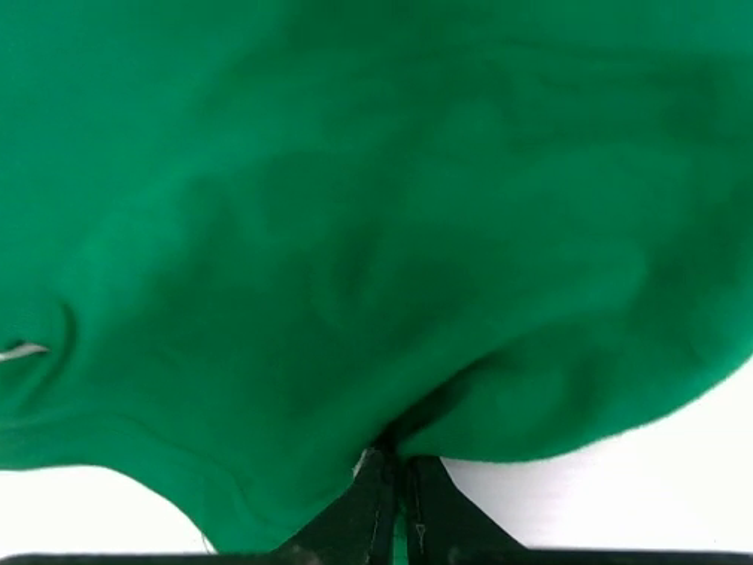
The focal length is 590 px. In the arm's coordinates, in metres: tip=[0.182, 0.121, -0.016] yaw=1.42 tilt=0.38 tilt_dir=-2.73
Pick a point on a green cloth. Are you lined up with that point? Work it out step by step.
Green cloth: at (281, 227)
Where the gripper would land: (397, 453)
Gap right in the picture ≈ -0.022 m
Gap up in the picture ≈ 0.058 m
Picture right, in the arm's axes = (cos(yaw), sin(yaw)) = (cos(1.42), sin(1.42)) = (0.150, 0.989)
Picture up, in the arm's axes = (-sin(yaw), cos(yaw)) = (-0.989, 0.150)
Move = gap right × picture right + gap up × picture up = -0.022 × (0.150, 0.989) + 0.058 × (-0.989, 0.150) = (-0.061, -0.013) m
Target = tip + move = (0.182, 0.121) + (-0.061, -0.013) = (0.121, 0.108) m
Length of the move = √((-0.061)² + (-0.013)²) = 0.062 m
Lined up (within 0.02 m)? 0.062 ≥ 0.02, so no
